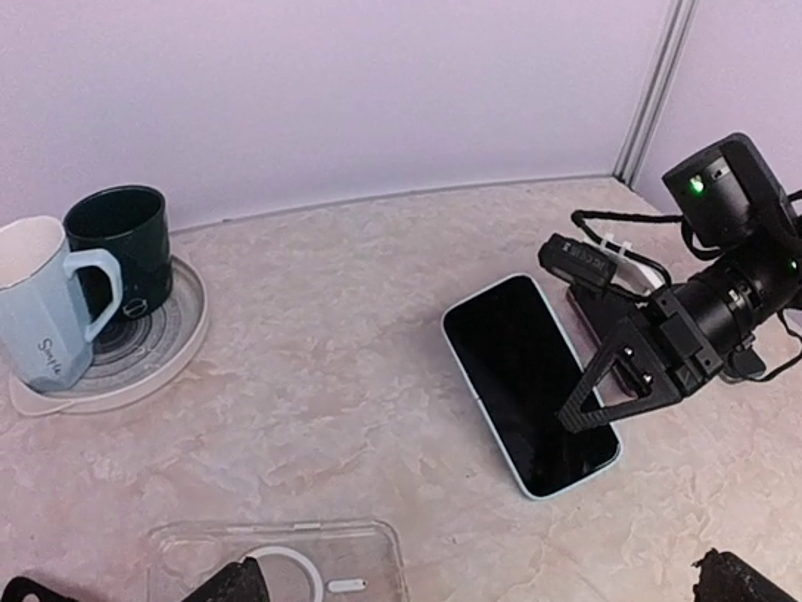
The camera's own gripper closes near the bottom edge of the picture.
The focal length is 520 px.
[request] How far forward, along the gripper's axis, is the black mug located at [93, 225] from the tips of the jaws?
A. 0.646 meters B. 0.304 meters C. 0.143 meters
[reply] B
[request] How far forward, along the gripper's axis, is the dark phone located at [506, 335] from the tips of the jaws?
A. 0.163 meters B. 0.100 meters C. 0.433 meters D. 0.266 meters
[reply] D
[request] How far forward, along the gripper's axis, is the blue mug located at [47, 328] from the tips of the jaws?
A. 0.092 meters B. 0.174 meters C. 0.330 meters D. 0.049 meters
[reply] B
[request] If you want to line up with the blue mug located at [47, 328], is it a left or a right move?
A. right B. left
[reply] B
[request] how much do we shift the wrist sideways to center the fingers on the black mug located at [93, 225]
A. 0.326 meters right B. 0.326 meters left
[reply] B
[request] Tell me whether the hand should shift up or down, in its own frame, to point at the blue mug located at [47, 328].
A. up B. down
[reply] B
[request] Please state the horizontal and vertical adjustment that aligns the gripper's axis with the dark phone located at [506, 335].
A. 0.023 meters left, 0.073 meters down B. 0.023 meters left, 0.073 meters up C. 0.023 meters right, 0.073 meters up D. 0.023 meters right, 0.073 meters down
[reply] D
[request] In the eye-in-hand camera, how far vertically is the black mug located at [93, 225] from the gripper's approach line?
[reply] 0.015 meters up
